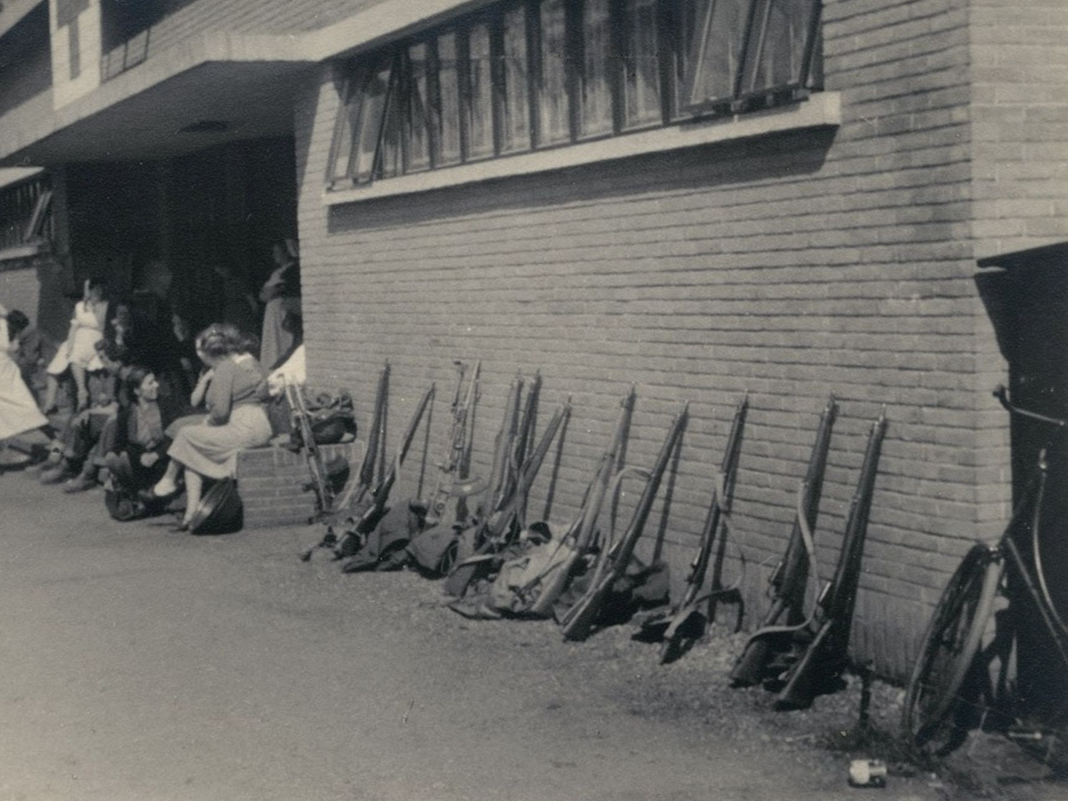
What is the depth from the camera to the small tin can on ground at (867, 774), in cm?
510.2
